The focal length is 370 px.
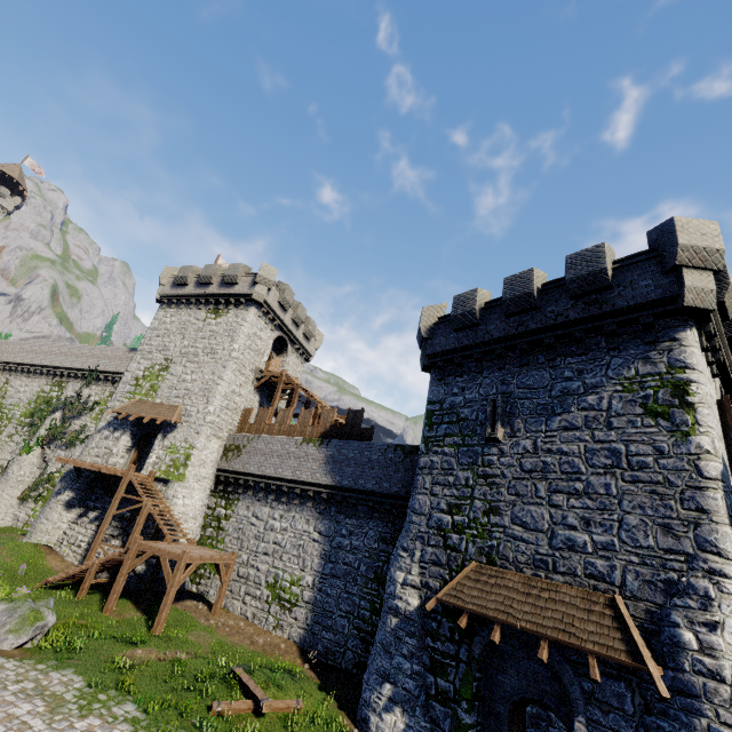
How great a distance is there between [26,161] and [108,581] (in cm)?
9630

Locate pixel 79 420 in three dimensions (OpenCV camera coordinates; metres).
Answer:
(-25.27, 4.79, 32.28)

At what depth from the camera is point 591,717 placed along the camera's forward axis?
900 centimetres

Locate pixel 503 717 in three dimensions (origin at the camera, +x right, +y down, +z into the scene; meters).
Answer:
(3.94, 10.06, 10.47)

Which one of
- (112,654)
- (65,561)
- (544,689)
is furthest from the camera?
(65,561)

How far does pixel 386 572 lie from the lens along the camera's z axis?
55.9 ft

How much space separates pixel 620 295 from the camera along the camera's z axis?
12.4m

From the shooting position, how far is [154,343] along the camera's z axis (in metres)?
29.7

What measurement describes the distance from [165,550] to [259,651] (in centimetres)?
633

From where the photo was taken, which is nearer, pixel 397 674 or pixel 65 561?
pixel 397 674

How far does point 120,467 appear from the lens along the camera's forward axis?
25.8 m

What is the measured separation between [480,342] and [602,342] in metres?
4.52

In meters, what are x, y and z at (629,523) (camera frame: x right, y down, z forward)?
(7.25, 4.33, 10.07)

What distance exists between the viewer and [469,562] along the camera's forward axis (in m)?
12.7

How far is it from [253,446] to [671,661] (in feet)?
72.1

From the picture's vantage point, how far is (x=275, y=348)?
110ft

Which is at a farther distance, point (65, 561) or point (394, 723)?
point (65, 561)

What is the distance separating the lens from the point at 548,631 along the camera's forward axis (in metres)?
9.65

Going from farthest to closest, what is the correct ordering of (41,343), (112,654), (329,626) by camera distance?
(41,343) > (329,626) > (112,654)

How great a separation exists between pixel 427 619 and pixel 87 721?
33.2ft

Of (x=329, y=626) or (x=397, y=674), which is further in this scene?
(x=329, y=626)

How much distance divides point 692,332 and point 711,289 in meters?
1.32

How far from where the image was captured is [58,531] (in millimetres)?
23812
